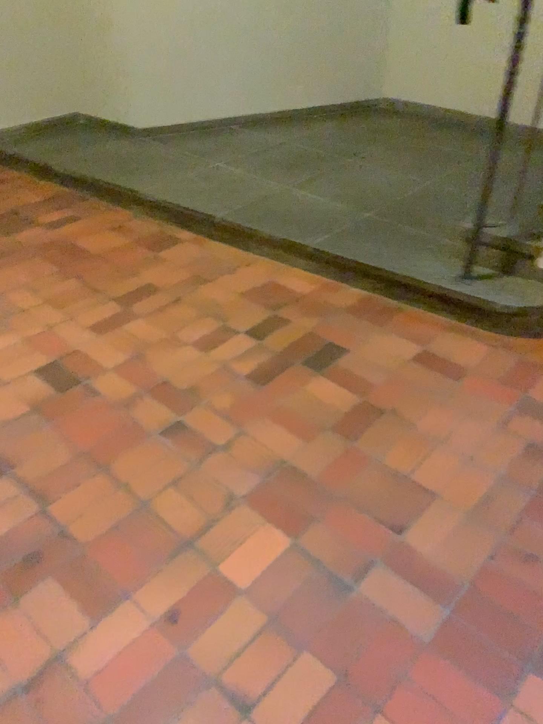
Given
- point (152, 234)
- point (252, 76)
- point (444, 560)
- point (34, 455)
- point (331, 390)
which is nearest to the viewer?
point (444, 560)

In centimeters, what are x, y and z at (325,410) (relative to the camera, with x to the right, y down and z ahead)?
(19, 19, 206)

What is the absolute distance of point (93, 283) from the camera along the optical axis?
2.78 meters

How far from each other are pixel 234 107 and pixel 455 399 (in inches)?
114

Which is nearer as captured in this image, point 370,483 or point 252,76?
point 370,483

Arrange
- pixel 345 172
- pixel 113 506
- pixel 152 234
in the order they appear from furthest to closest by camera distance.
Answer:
pixel 345 172 > pixel 152 234 > pixel 113 506

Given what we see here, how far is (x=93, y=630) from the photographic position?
143 cm

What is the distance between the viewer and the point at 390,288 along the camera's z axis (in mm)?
2648

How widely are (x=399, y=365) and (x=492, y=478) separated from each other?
0.59 meters

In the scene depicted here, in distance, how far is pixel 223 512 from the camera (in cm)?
172

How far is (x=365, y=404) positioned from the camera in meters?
2.08

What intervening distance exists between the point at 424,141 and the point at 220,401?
2.73 metres

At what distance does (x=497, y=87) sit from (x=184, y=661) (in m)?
3.98

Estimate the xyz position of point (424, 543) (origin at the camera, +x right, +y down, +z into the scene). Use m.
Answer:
(0.42, 0.51, 1.63)

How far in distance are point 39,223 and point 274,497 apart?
232cm

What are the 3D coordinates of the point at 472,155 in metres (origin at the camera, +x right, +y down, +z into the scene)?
(1.27, -1.25, 3.76)

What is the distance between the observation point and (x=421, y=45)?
13.7ft

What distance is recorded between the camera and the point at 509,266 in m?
2.49

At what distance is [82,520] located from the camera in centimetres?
169

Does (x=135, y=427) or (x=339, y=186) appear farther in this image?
(x=339, y=186)

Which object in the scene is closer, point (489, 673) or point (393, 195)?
point (489, 673)

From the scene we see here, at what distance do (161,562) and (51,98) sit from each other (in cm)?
363

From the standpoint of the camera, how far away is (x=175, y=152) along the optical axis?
3791 mm
